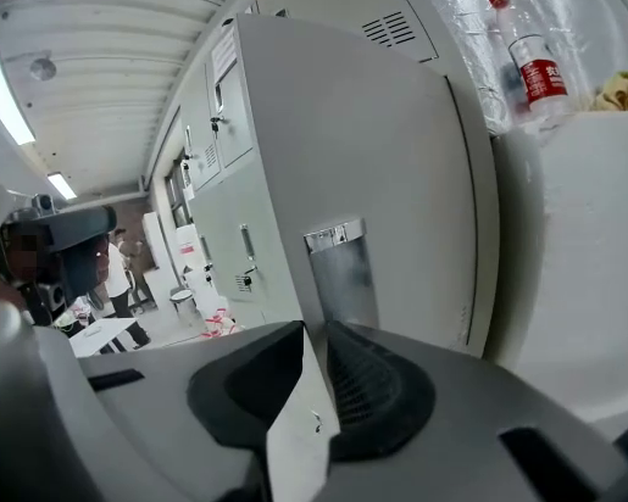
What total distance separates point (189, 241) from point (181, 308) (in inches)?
73.05

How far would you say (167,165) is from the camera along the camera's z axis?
2.71 metres

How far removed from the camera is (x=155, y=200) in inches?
125.90

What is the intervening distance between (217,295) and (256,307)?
158.0 cm

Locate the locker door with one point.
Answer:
(350, 127)

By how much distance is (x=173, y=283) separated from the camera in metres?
3.17

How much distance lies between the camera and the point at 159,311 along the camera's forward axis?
2.70m

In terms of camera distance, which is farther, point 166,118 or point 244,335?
point 166,118

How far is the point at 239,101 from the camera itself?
1.195 feet

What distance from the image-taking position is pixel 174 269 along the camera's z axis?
3452mm

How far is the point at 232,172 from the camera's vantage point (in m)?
0.47

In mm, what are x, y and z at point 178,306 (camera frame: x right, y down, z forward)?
(-2363, 1022, 2792)

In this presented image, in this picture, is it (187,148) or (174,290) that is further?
(174,290)

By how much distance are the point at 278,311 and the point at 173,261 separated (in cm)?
408.5

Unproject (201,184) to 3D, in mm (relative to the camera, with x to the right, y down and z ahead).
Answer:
(-431, -246, 611)

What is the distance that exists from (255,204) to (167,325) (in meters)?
3.48

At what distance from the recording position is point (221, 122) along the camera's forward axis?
432mm

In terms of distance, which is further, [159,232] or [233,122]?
[159,232]
